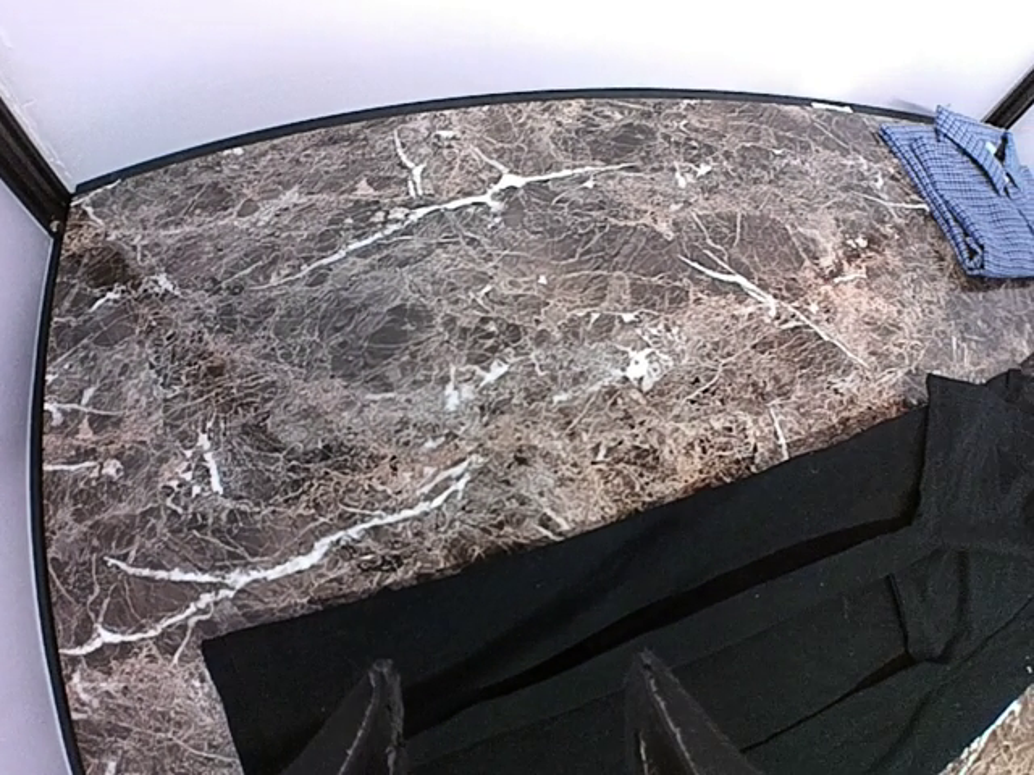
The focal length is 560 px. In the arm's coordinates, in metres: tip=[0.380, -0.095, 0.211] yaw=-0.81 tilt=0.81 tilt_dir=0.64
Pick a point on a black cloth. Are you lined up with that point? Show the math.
Black cloth: pixel (834, 598)
Spot straight below the gripper: (466, 631)
Gap right in the picture ≈ 0.231 m
Gap up in the picture ≈ 0.000 m
Picture right, in the arm's axes = (cos(yaw), sin(yaw)) = (cos(-0.81), sin(-0.81)) = (0.689, -0.724)
Picture up, in the arm's axes = (-sin(yaw), cos(yaw)) = (0.724, 0.689)
Move = gap right × picture right + gap up × picture up = 0.231 × (0.689, -0.724) + 0.000 × (0.724, 0.689) = (0.159, -0.167) m
New position = tip + move = (0.380, -0.095) + (0.159, -0.167) = (0.539, -0.262) m
Length of the move = √(0.159² + (-0.167)²) = 0.231 m
Lined up (within 0.02 m)? 0.231 ≥ 0.02, so no
